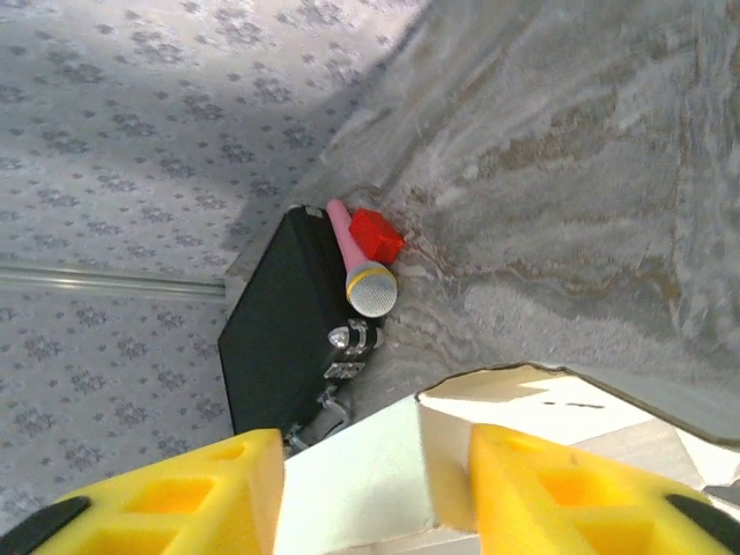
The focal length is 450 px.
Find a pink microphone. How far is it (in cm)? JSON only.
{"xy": [371, 283], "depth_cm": 44.2}
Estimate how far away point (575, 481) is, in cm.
7.2
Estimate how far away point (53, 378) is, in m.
0.708
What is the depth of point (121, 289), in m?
0.825
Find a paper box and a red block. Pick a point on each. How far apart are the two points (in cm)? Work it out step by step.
Paper box: pixel (382, 488), depth ≈ 9.2 cm
Red block: pixel (382, 243), depth ≈ 45.7 cm
Offset across the image ≈ 7.8 cm
Depth offset = 45.7 − 9.2 = 36.5 cm
Distance = √(offset across the image² + depth offset²) = √(7.8² + 36.5²) = 37.3 cm
